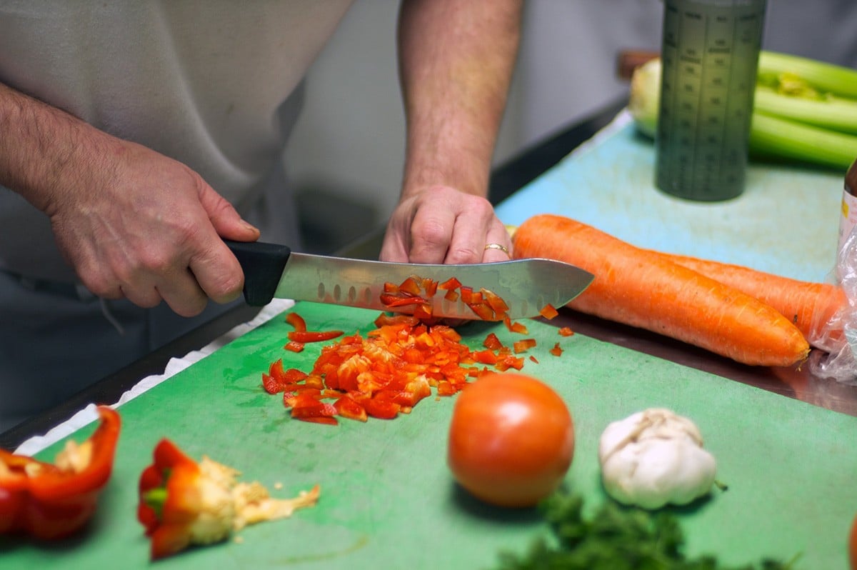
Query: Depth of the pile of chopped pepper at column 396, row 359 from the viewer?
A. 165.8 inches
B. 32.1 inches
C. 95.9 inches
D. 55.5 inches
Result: B.
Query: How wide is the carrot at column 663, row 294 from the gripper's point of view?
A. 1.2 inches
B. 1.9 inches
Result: B.
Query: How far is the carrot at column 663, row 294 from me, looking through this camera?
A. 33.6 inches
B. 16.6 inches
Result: A.
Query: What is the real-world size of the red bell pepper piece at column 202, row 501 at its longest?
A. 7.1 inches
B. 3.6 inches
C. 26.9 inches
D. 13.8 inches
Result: B.
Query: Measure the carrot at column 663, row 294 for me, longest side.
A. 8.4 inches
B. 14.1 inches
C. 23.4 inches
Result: A.
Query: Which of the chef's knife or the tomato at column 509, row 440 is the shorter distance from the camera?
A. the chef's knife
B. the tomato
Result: B.
